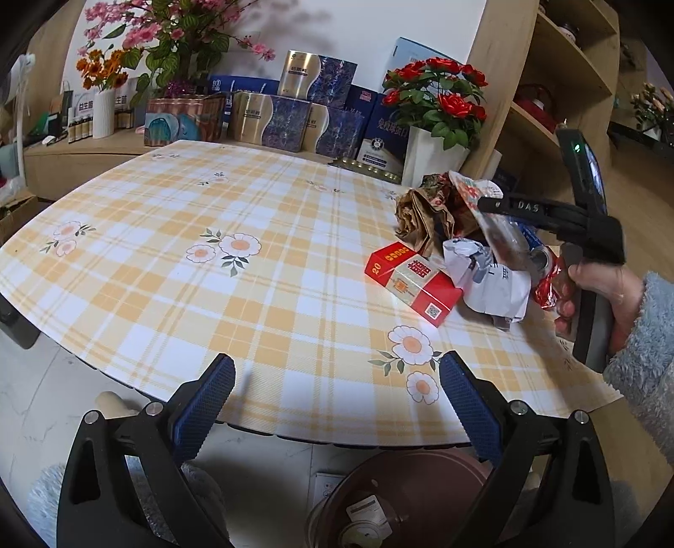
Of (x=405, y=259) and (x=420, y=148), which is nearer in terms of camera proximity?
(x=405, y=259)

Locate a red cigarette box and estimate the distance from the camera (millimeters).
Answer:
[412,280], 219 millimeters

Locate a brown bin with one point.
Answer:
[404, 502]

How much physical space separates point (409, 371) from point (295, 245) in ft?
0.516

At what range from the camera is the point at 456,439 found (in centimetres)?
13.2

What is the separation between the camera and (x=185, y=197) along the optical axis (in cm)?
27.2

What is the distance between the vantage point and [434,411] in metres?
0.148

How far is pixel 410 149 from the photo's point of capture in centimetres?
61.4

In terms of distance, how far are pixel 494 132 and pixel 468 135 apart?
7.7cm

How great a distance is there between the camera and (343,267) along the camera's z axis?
0.808ft

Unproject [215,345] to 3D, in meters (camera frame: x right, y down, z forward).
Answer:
(-0.073, 0.040, 0.143)

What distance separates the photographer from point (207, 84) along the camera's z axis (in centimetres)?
63.1

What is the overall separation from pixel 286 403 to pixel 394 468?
0.860 feet

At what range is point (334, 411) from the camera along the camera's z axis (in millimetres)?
133

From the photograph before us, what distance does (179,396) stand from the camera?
71 millimetres

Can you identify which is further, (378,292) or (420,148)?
(420,148)

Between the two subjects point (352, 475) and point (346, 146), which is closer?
point (352, 475)

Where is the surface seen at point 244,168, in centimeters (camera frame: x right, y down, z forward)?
(-15.7, -19.3, 39.9)

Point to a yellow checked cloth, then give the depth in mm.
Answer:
[210,252], 207 mm

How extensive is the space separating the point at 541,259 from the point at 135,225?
1.752ft
